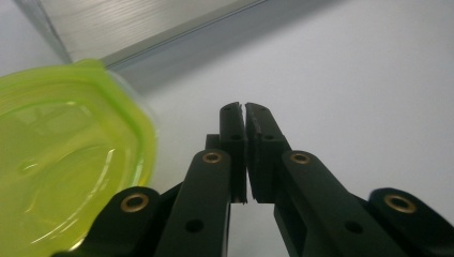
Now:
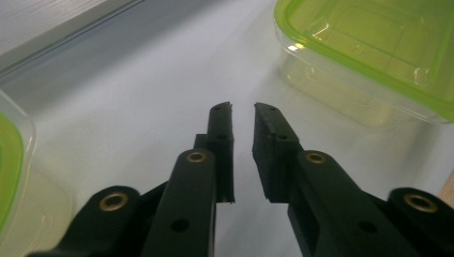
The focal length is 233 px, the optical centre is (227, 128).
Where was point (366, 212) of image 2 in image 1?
on the gripper
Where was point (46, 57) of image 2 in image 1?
[132, 61]
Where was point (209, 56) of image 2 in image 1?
[265, 77]
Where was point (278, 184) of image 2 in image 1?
on the gripper
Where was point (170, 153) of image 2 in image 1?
hidden
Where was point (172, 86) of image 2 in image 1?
[234, 98]
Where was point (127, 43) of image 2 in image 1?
[198, 57]
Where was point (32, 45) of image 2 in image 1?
[126, 51]
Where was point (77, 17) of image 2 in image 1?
[163, 32]
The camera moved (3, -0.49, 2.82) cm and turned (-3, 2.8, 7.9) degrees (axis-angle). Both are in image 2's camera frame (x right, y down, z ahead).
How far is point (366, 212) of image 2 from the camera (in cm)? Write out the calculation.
Same point in image 1: it moves with the camera, so can't triangulate
Estimated depth ≈ 5.5 cm
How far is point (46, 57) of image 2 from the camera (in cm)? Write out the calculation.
Same point in image 1: (132, 61)
Lens distortion: small
Corrected for the turn = (132, 61) rotated by (3, -2.8, -7.9) degrees = (107, 61)
Shift in x = 107 − 46 = 61 px
Pixels from centre = 107 − 227 = -120 px
Depth = (focal length × move right − pixels from centre × move ahead) ÷ shift = (233 × 3 − (-120) × 2.82) ÷ 61 = (699 − (-338.4)) ÷ 61 = 1037.4 ÷ 61 = 17.0 cm
